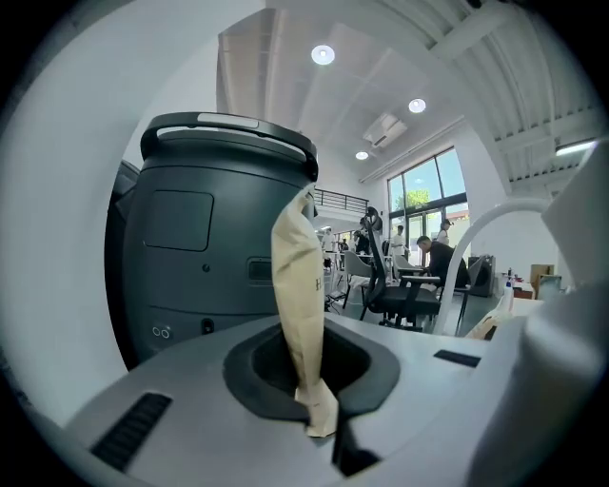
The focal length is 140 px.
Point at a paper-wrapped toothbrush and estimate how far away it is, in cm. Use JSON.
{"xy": [296, 284], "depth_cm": 7.5}
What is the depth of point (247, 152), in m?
0.290
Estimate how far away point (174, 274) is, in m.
0.227
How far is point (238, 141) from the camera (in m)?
0.280
